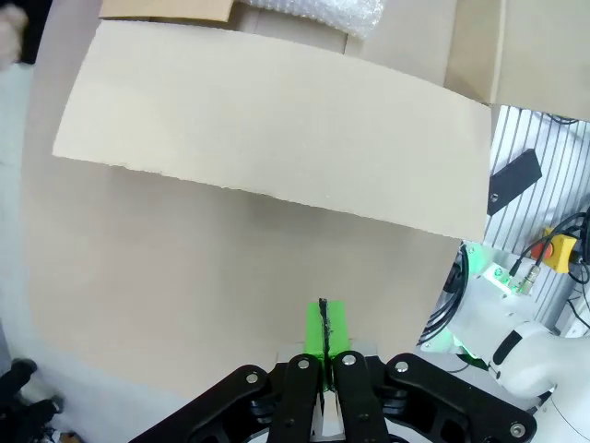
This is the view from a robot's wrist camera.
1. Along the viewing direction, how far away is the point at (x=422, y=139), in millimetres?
237 millimetres
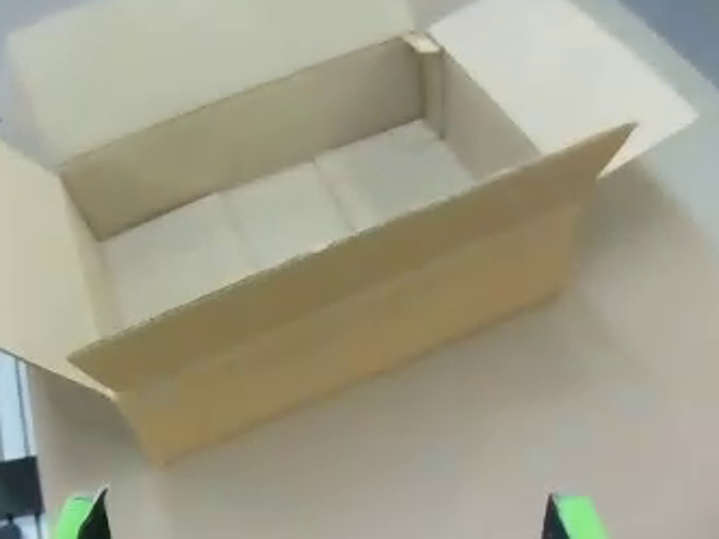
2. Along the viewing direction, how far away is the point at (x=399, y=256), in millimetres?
461 millimetres
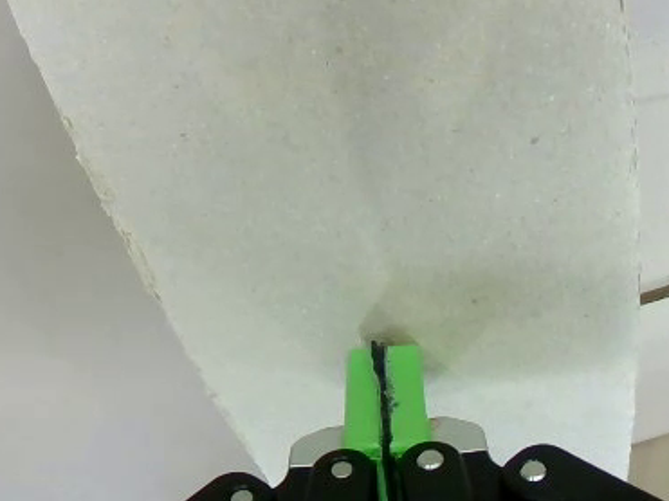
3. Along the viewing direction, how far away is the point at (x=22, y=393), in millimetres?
326 millimetres
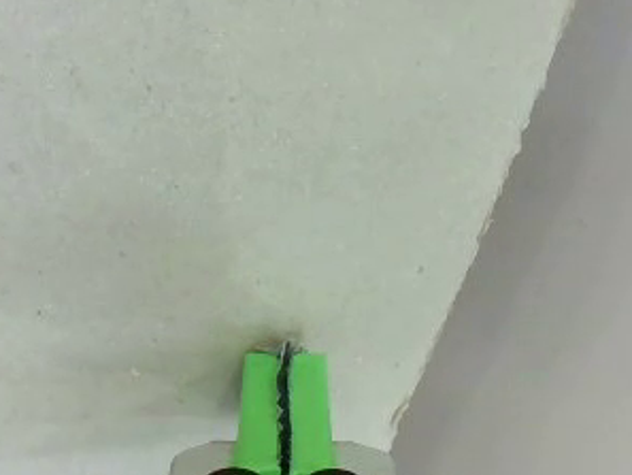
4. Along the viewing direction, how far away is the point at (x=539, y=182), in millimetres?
216 millimetres
